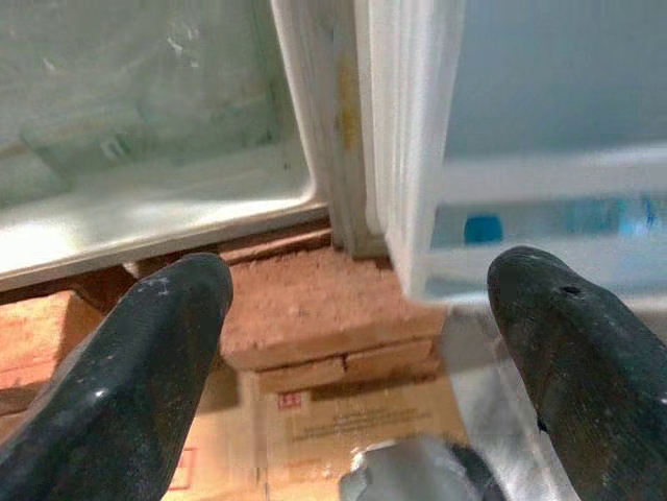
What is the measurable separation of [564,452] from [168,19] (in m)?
0.38

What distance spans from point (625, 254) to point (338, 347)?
0.26 m

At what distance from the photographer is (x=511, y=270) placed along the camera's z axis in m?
0.09

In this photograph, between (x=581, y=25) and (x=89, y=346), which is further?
(x=581, y=25)

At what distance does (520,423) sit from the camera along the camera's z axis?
52.2 cm

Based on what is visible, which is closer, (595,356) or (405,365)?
(595,356)

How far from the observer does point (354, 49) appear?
222 mm

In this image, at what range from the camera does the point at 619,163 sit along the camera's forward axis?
0.19 meters

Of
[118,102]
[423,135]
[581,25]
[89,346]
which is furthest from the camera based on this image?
[118,102]

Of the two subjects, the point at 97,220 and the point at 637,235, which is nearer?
the point at 637,235

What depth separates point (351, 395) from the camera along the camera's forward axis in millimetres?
552

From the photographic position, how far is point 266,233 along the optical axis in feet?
1.42

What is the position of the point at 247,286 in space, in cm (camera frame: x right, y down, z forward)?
(-8.7, 3.6, 41.4)

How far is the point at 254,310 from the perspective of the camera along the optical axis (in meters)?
0.40

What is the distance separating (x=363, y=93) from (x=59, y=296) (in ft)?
1.25

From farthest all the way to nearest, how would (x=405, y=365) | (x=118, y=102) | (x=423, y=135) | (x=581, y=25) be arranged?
1. (x=405, y=365)
2. (x=118, y=102)
3. (x=581, y=25)
4. (x=423, y=135)

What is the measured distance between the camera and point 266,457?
52.7 cm

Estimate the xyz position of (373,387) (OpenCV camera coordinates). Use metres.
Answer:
(0.049, 0.181, 0.554)

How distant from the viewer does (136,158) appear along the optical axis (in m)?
0.44

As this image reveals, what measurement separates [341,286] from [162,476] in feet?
1.10

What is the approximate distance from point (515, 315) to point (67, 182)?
0.48 metres

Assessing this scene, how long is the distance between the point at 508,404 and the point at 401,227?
40.5 cm

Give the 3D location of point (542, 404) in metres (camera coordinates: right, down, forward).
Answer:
(0.038, 0.029, 0.078)
